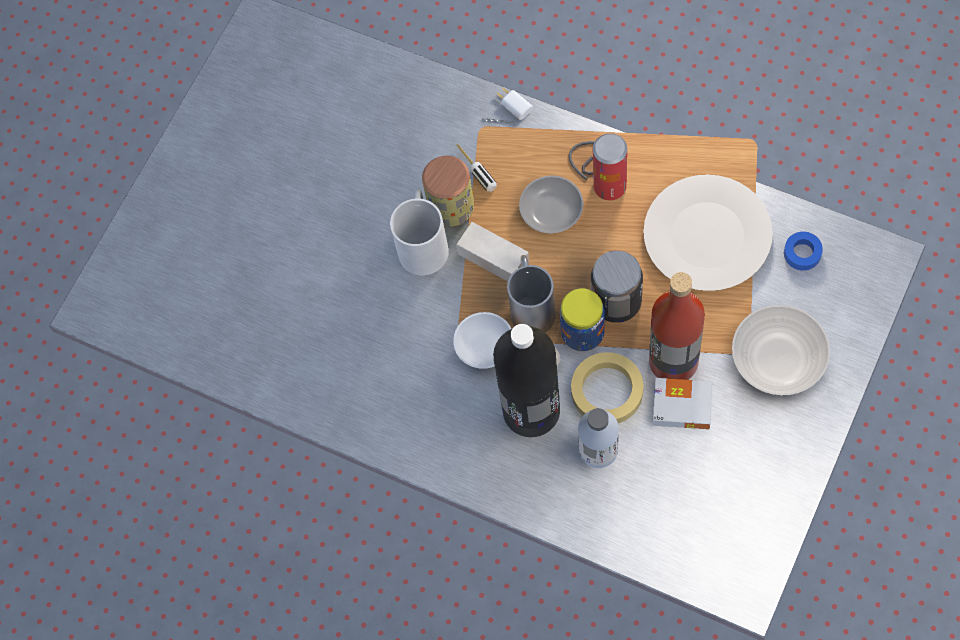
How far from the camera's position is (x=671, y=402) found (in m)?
2.616

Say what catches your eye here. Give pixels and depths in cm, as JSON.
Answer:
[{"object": "jar", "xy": [582, 320], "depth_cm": 259.4}]

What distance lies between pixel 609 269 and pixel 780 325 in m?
0.284

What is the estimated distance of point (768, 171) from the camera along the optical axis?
12.250 feet

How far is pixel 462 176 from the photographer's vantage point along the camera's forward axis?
2689 millimetres

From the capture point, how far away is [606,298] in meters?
2.614

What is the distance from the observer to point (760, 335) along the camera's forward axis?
266.5cm

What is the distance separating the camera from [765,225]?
272.8 cm

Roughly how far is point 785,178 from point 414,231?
1225mm

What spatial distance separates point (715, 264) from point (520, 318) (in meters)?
0.326

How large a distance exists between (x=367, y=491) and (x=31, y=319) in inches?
32.79

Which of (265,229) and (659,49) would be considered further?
(659,49)

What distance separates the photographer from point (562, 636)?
11.105 ft

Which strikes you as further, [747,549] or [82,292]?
[82,292]

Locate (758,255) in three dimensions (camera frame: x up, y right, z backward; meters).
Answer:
(0.100, 0.433, -2.710)

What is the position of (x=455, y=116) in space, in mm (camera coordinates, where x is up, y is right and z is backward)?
(334, -40, -2856)

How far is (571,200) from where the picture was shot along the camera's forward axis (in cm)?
277.5
